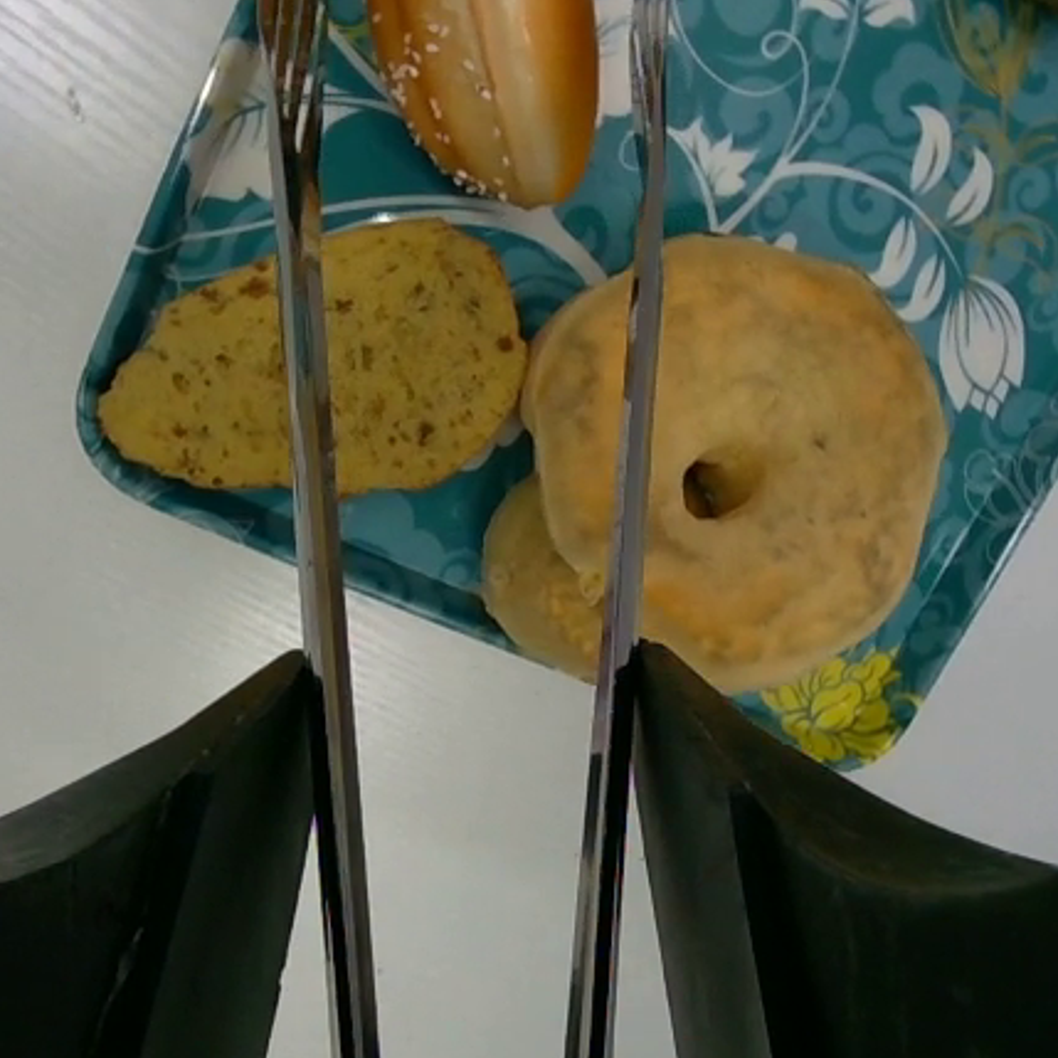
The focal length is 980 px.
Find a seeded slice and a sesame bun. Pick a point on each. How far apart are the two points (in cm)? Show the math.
Seeded slice: at (420, 361), depth ~ 22.4 cm
Sesame bun: at (487, 48), depth ~ 18.7 cm
Offset in the image plane ~ 5.7 cm
Depth offset = 22.4 - 18.7 = 3.7 cm
Straight-line distance = sqrt(offset in the image plane**2 + depth offset**2) = sqrt(5.7**2 + 3.7**2) = 6.8 cm
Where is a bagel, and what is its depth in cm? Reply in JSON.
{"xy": [753, 455], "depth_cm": 23.1}
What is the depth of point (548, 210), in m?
0.248
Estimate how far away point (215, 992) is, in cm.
9.1
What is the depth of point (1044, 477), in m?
0.299
